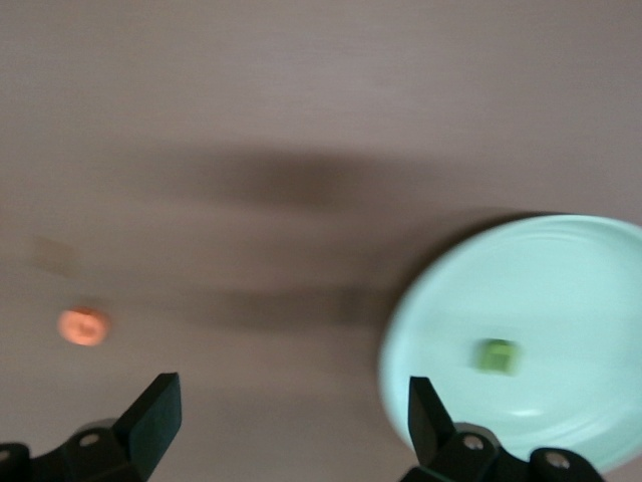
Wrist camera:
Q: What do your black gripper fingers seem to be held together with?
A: They seem to be held together with metal screws or bolts.
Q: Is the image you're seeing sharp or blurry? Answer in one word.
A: Blurry
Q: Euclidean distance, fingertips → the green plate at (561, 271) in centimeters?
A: 18.7 centimetres
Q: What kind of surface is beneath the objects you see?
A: They are on a plain, flat, greyish-brown surface.
